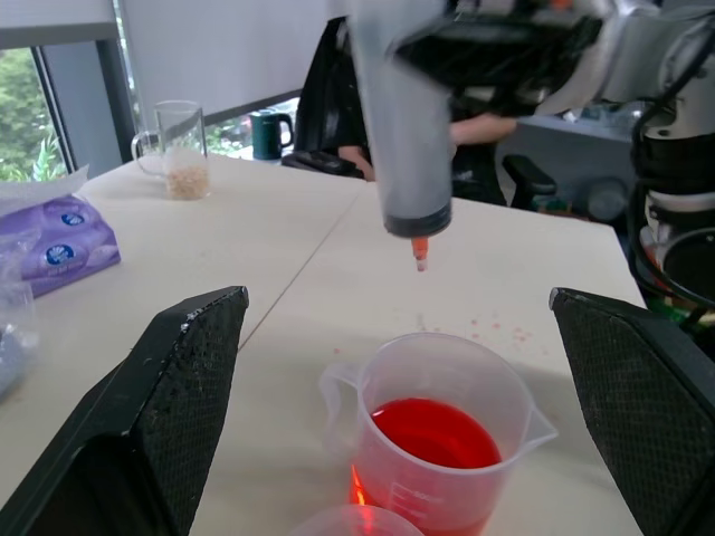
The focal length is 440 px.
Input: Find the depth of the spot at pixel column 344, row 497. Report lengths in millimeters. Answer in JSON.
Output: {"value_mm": 276}
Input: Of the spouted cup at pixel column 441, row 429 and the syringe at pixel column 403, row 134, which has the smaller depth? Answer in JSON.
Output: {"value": "syringe"}
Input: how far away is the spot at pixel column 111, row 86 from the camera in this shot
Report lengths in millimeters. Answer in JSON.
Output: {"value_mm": 968}
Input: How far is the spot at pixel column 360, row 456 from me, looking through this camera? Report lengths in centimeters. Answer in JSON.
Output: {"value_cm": 23.8}
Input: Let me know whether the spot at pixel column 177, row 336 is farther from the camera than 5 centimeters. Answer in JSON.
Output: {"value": true}
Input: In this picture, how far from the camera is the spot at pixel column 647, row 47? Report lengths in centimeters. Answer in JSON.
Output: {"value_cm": 23.8}
